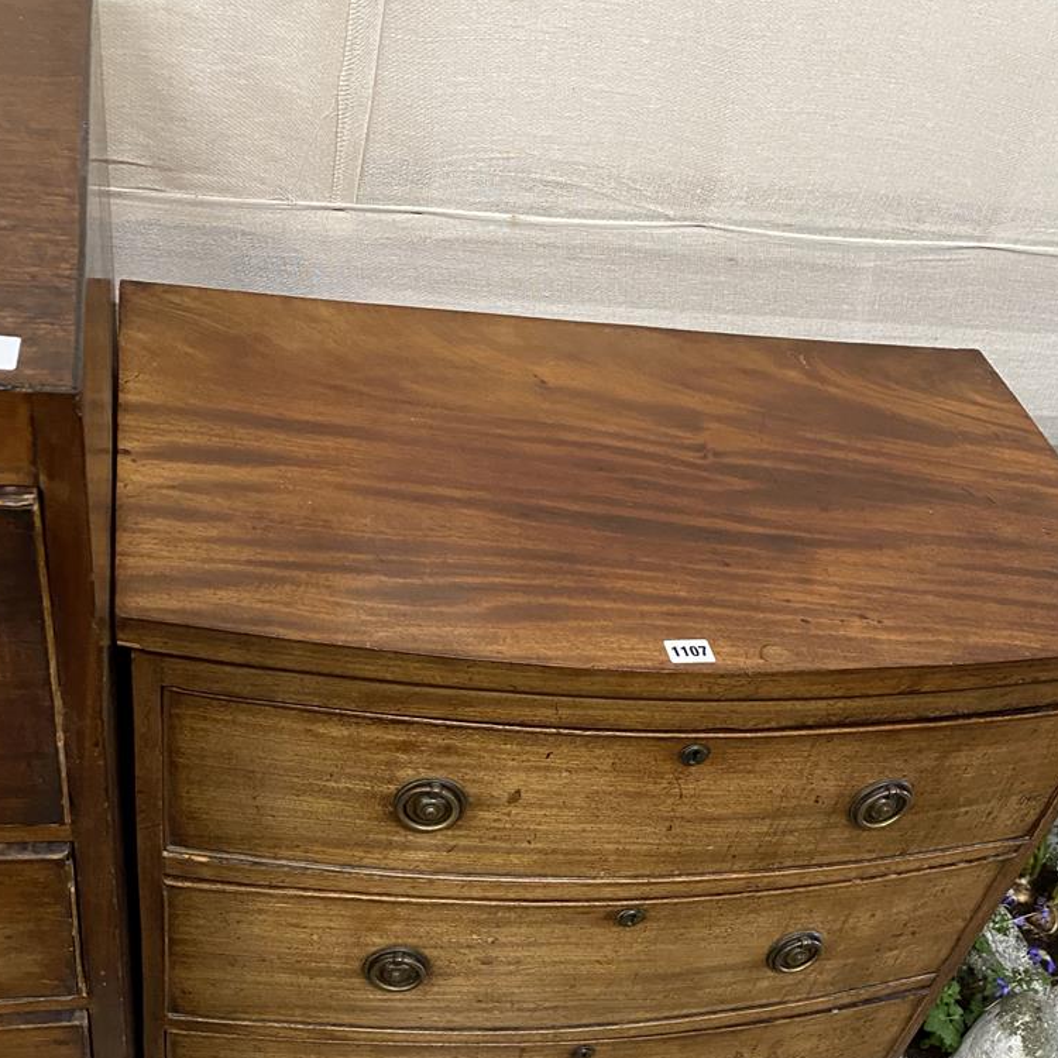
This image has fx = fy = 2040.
Question: In three-dimensional space, how far apart are the middle drawer at (555, 951) and the chest of drawers top at (597, 509)?
Answer: About 0.43 m

Question: What's the end-to-end length of the middle drawer at (555, 951)?
Answer: About 0.77 m

Question: What's the spatial distance between the mahogany bow fronted chest of drawers at (574, 732) and the banded mahogany drawer at (604, 790)?
Answer: About 0.09 m

